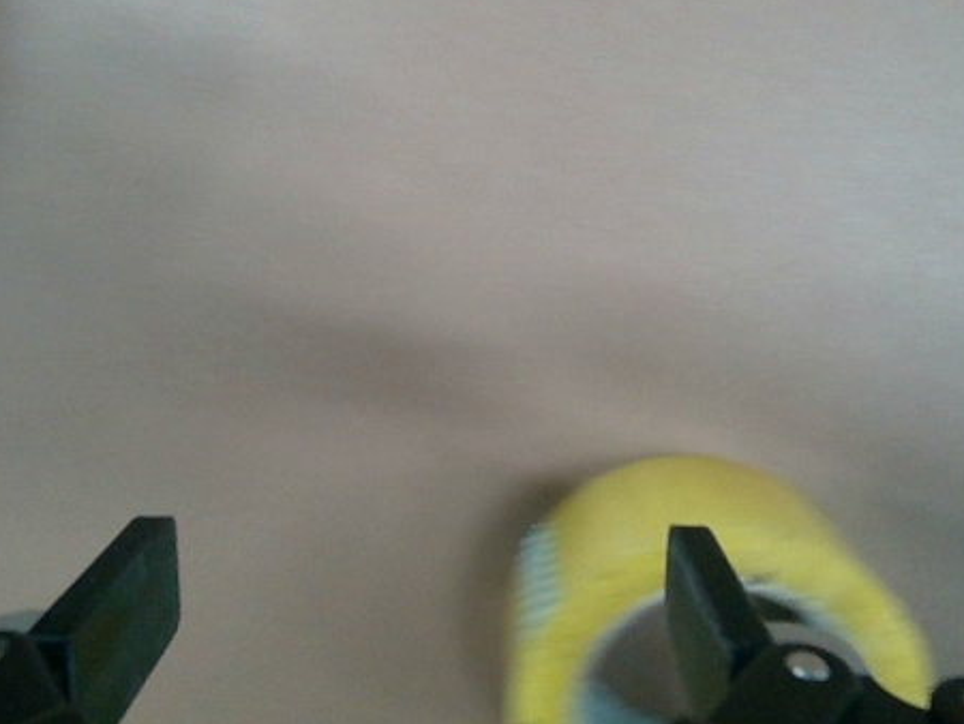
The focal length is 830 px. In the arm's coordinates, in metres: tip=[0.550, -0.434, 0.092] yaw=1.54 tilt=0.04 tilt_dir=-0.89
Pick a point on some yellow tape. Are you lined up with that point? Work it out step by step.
Yellow tape: at (590, 566)
Where the gripper would land: (453, 418)
Gap right in the picture ≈ 0.038 m
Gap up in the picture ≈ -0.027 m
Picture right, in the arm's axes = (cos(yaw), sin(yaw)) = (cos(1.54), sin(1.54)) = (0.031, 1.000)
Picture up, in the arm's axes = (-sin(yaw), cos(yaw)) = (-1.000, 0.031)
Move = gap right × picture right + gap up × picture up = 0.038 × (0.031, 1.000) + (-0.027) × (-1.000, 0.031) = (0.028, 0.037) m
New position = tip + move = (0.550, -0.434) + (0.028, 0.037) = (0.578, -0.397) m
Length of the move = √(0.028² + 0.037²) = 0.046 m
Lined up (within 0.02 m)? 0.046 ≥ 0.02, so no
